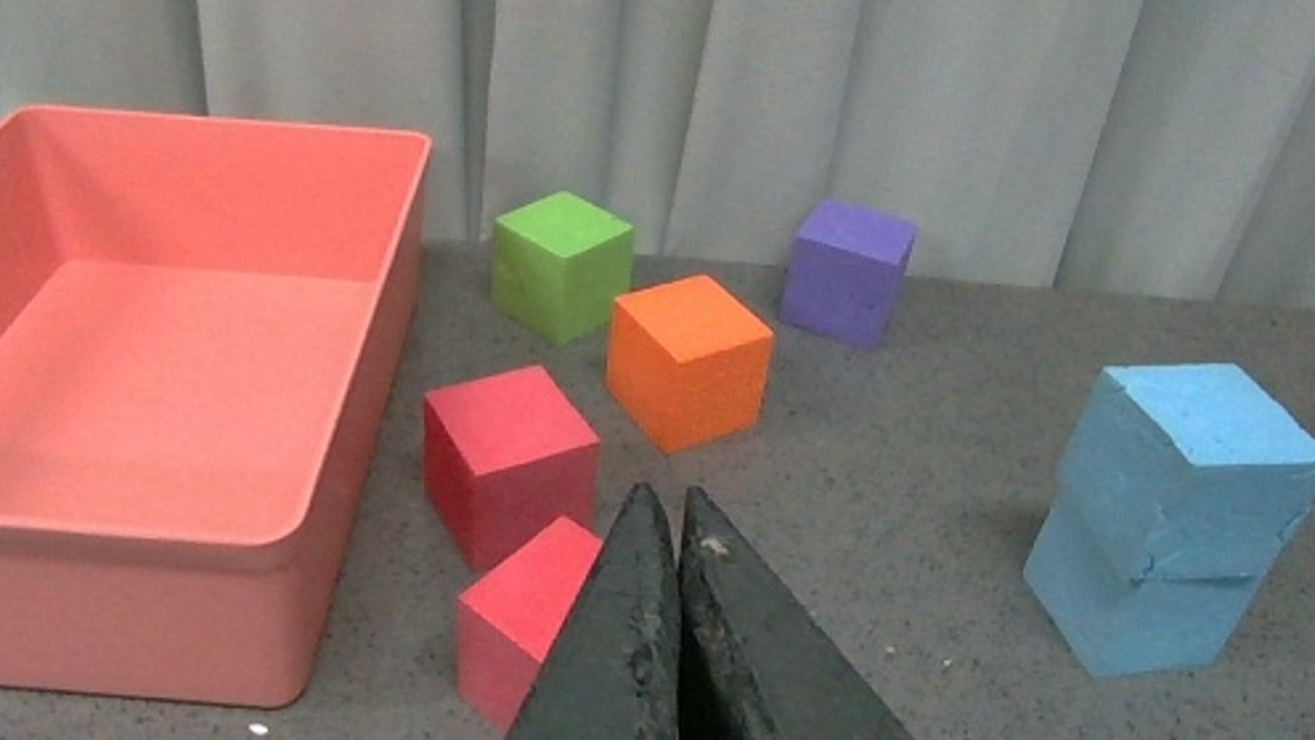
Is the purple cube at (x=855, y=247) less than 100 mm wide from edge to edge? Return a boolean. true
The pink cube at (x=513, y=614) is where the purple cube at (x=855, y=247) has to end up. Which way does it move, left or right? left
quick depth q: does the pink cube at (x=513, y=614) need to go farther from the cam or closer to the cam to get to the purple cube at (x=855, y=247)? farther
As the frame is displayed, does the purple cube at (x=855, y=247) sit down or up from the pink cube at (x=513, y=614)? up
